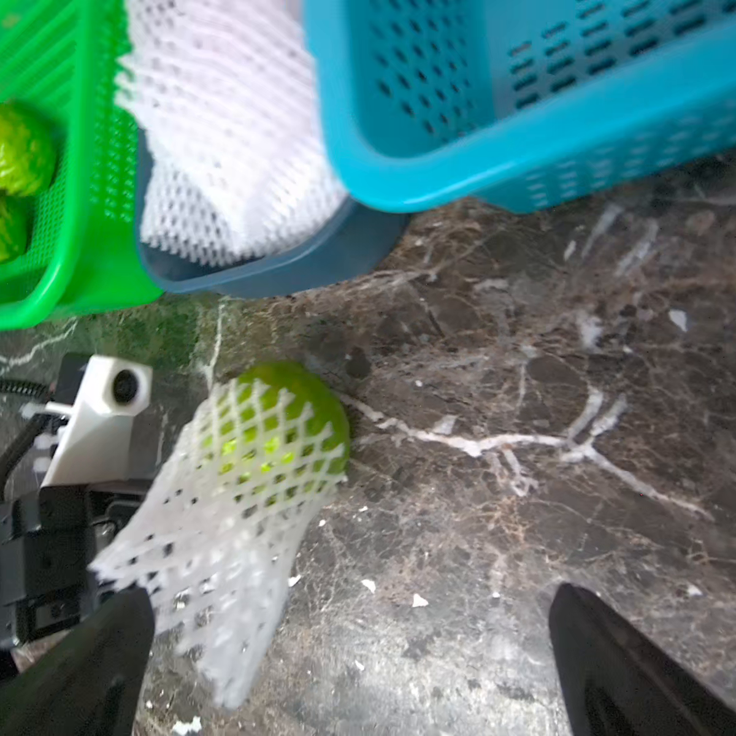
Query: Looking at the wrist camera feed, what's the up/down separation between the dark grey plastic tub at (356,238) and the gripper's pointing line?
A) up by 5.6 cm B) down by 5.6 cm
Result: A) up by 5.6 cm
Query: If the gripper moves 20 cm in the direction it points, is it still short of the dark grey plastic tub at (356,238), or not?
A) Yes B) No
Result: B) No
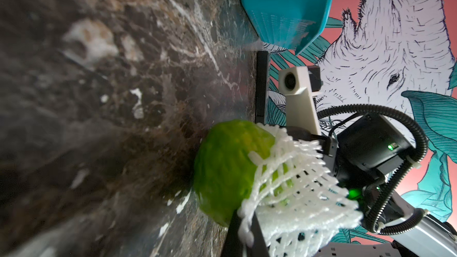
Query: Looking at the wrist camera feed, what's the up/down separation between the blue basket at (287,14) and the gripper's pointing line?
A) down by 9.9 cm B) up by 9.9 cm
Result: B) up by 9.9 cm
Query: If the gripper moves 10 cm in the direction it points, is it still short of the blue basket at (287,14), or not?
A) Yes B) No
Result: A) Yes
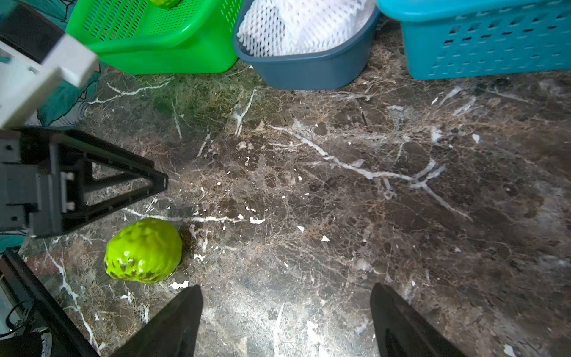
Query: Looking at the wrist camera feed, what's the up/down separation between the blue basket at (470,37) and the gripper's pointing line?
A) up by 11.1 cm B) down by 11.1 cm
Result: A) up by 11.1 cm
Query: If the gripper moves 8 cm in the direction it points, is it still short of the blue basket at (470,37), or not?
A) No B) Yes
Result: B) Yes
